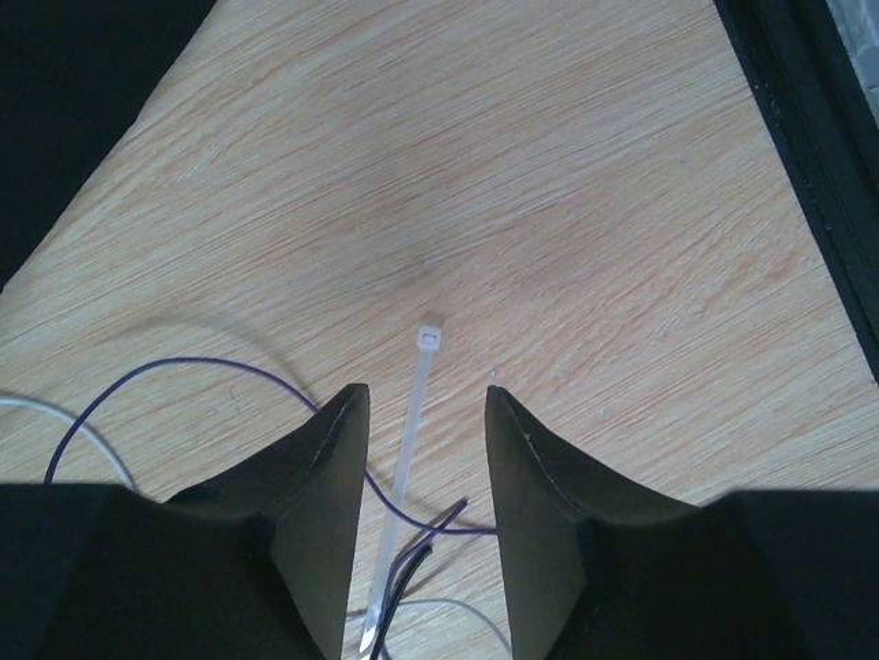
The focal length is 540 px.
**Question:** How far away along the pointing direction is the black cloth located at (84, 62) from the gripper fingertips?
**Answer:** 81 millimetres

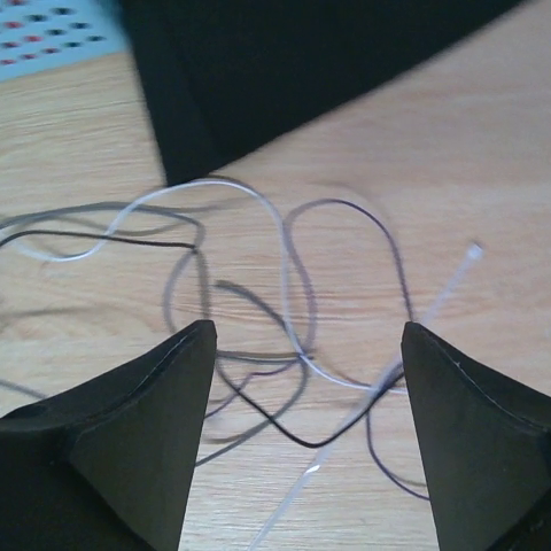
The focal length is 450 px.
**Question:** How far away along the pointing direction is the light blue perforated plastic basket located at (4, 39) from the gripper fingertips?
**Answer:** 183 millimetres

